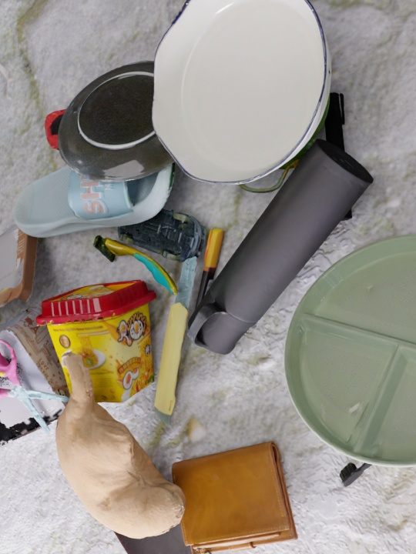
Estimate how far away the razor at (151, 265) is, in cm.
81.5
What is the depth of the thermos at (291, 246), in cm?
71.4
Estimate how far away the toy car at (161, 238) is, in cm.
81.9
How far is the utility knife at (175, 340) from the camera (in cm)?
80.5
